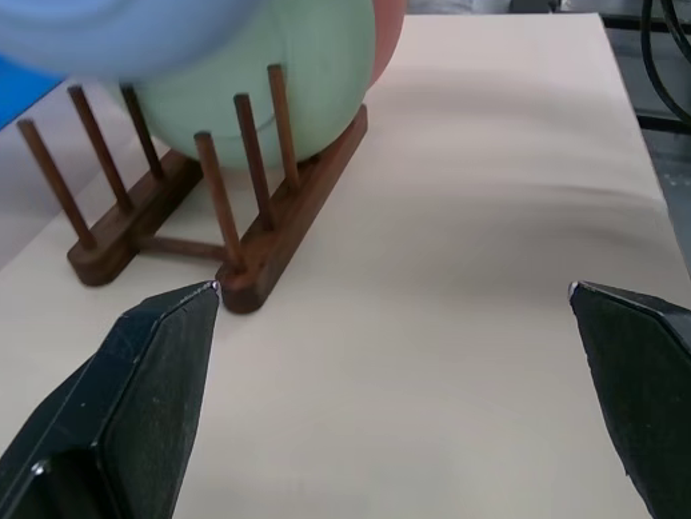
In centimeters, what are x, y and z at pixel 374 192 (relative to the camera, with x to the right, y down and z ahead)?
(1.9, -4.5, 36.0)

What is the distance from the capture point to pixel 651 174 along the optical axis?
0.35 meters

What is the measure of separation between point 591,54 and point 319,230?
364 mm

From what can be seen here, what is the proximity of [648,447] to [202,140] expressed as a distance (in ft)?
0.77

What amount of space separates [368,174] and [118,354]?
32.1cm

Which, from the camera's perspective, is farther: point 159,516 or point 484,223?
point 484,223

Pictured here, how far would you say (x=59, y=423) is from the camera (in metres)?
0.06

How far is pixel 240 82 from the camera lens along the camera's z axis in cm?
30.3

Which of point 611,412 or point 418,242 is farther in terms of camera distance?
point 418,242

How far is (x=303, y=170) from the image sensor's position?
13.79 inches

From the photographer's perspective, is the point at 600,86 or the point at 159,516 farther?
the point at 600,86

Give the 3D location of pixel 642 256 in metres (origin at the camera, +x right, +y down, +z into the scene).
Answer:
(0.167, -0.002, 0.293)

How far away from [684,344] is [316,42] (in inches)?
9.95

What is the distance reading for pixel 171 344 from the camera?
78 mm

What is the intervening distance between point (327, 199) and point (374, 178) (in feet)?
0.13

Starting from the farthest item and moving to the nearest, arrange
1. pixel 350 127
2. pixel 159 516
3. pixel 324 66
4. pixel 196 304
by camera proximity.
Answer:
pixel 350 127 > pixel 324 66 > pixel 196 304 > pixel 159 516

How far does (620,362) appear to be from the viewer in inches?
3.34

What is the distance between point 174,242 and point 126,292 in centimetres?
3.9

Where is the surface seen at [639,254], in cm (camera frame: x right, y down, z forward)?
(16.6, -0.3, 29.4)

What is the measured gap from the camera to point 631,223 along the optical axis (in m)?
0.32

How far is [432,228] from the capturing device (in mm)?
324

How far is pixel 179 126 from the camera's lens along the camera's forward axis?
0.34 m

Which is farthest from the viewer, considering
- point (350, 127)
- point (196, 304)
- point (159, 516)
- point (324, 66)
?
point (350, 127)
